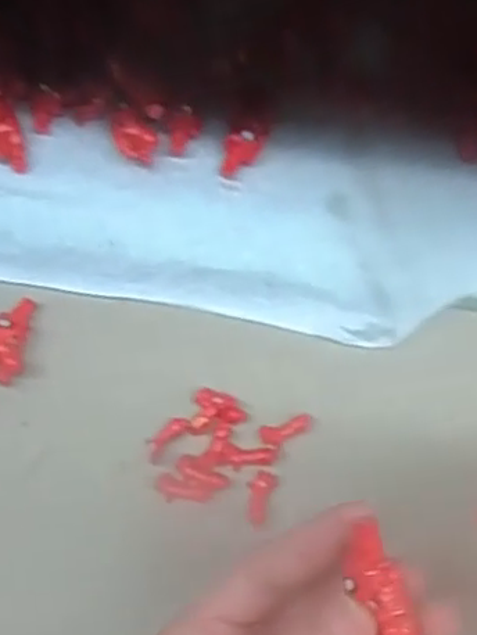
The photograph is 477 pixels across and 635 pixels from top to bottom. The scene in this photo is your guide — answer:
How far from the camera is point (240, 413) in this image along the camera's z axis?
0.348 meters

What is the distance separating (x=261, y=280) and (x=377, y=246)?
5.1 cm

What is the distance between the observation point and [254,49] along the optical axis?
383 millimetres

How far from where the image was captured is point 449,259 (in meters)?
0.359

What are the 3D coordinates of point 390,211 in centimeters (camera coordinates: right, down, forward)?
(6.5, -4.3, 36.6)

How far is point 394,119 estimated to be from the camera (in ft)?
1.245

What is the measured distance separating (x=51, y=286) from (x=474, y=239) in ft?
0.601

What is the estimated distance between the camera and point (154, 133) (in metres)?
0.370

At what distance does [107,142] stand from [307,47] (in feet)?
0.315

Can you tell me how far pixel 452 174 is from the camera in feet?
1.209

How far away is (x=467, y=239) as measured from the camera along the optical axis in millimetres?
360

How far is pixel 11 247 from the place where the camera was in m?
0.368

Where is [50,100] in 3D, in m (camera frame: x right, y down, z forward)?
(-0.082, -0.092, 0.380)

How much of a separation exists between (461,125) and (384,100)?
35mm

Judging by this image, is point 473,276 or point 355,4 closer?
point 473,276

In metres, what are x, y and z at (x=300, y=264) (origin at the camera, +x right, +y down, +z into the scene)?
(0.026, -0.021, 0.362)

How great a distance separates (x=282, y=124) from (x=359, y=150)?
0.117 feet

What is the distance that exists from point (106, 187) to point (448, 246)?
0.491 ft

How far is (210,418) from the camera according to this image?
1.127 ft
